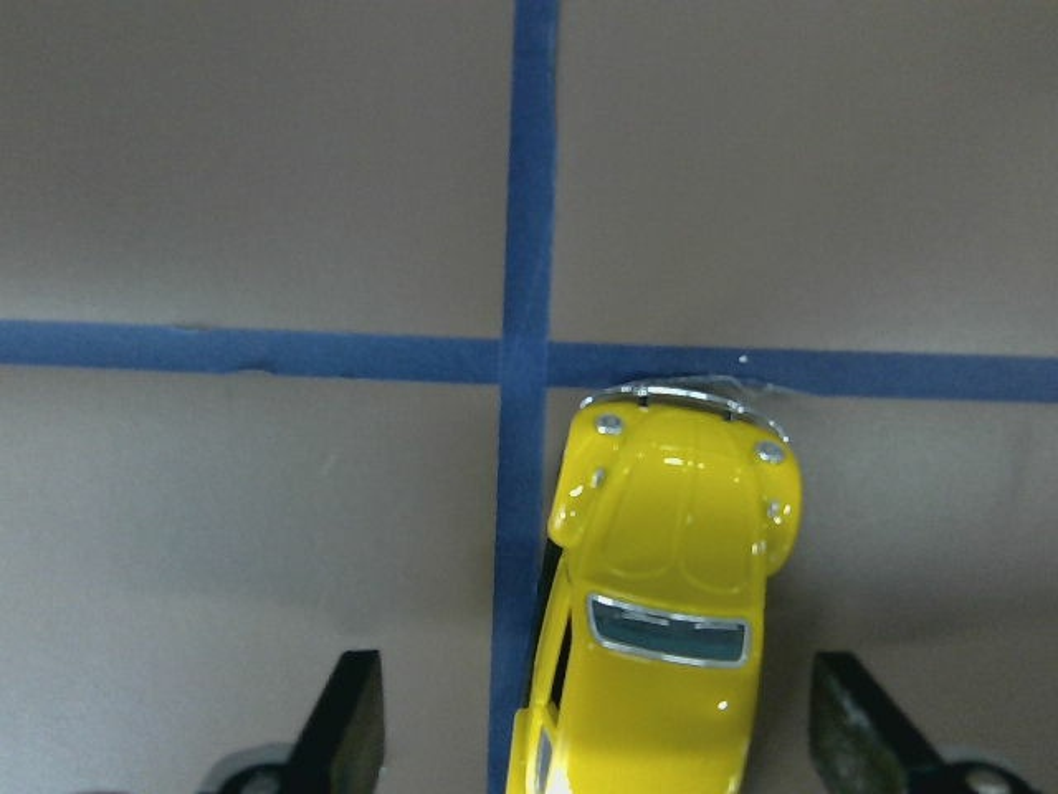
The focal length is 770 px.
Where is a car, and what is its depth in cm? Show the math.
Position in the image: (673, 521)
Opposite edges: (552, 577), (762, 613)
Apparent span = √((762 − 552)² + (613 − 577)²) = 213 px
True span ≈ 4.0 cm
Distance from the camera = focal length × true span / apparent span = 770 × 4.0 / 213 = 14.5 cm
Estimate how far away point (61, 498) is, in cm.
17.4
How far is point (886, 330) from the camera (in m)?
0.16
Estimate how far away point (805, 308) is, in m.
0.16
